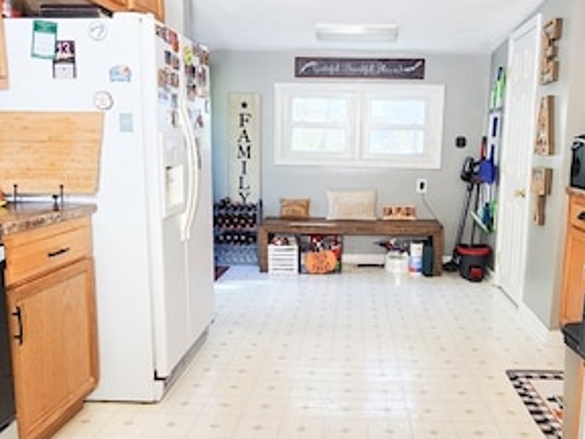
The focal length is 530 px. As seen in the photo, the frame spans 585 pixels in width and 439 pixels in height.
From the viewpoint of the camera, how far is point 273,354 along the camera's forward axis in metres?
3.00

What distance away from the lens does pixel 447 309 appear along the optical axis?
3.79m

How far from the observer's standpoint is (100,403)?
8.13ft

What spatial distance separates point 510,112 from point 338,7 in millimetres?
1533

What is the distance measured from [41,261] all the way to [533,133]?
2.92m

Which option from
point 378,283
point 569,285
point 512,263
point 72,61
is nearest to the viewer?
point 72,61

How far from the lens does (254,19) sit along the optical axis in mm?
4044

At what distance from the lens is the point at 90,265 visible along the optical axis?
235cm

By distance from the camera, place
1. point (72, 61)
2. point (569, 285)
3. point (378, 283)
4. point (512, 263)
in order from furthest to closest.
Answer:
point (378, 283) > point (512, 263) > point (569, 285) > point (72, 61)

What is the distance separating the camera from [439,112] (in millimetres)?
5178

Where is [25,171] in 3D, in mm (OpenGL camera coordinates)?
(-1088, 196, -2305)

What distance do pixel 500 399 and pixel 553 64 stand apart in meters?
1.96

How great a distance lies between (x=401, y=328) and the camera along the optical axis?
3.42 meters

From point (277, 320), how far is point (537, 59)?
2.41 metres

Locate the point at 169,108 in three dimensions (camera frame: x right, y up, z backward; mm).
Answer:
(-534, 492, -2427)

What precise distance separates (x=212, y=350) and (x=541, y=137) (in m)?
2.35

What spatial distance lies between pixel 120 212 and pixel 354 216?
10.6ft

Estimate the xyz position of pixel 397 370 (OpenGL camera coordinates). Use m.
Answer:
(0.56, -0.80, -2.76)

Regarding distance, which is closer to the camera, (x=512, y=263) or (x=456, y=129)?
(x=512, y=263)

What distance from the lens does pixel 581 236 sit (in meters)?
2.67

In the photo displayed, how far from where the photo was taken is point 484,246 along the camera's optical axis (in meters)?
4.68

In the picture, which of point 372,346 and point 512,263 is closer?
point 372,346

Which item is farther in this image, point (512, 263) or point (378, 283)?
point (378, 283)
